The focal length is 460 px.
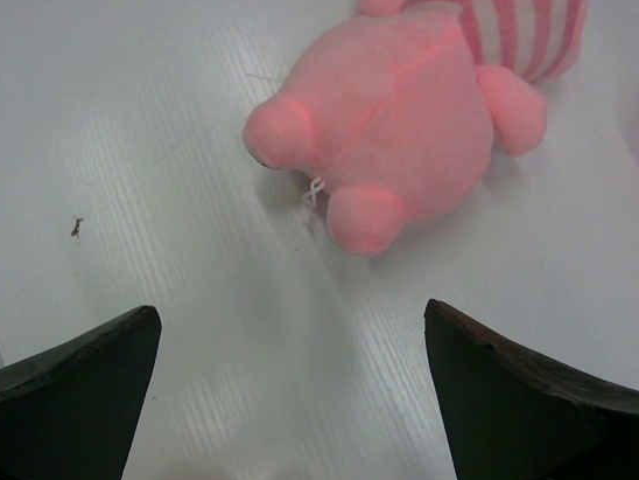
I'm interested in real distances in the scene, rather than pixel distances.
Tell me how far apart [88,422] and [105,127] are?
238mm

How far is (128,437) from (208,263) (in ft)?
0.547

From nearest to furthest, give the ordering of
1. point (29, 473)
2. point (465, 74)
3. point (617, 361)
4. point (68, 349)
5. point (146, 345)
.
point (29, 473)
point (68, 349)
point (146, 345)
point (465, 74)
point (617, 361)

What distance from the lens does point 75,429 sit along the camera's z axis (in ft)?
0.304

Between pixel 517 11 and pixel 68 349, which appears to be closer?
pixel 68 349

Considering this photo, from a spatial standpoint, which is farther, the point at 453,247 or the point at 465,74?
the point at 453,247

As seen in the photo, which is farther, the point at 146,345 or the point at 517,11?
the point at 517,11

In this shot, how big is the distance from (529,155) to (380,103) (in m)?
0.131

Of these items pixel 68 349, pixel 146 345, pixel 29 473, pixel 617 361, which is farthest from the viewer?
pixel 617 361

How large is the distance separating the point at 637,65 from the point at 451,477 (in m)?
0.284

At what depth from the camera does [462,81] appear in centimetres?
22.6

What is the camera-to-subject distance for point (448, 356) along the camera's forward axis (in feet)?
0.409

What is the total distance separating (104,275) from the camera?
0.279 m

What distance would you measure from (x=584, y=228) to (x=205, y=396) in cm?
25.5

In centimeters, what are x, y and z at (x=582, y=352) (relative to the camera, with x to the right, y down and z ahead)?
(16.0, 6.8, 28.0)

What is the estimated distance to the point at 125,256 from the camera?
0.922ft

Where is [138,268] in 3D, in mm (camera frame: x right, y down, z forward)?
(-112, 17, 280)

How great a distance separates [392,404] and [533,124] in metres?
0.175

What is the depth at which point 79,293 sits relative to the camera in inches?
10.92

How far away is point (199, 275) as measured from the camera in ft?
0.921

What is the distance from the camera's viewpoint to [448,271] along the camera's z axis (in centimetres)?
28.4

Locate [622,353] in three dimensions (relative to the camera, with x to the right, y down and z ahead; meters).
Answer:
(0.184, 0.069, 0.281)

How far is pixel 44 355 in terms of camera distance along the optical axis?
0.320 ft
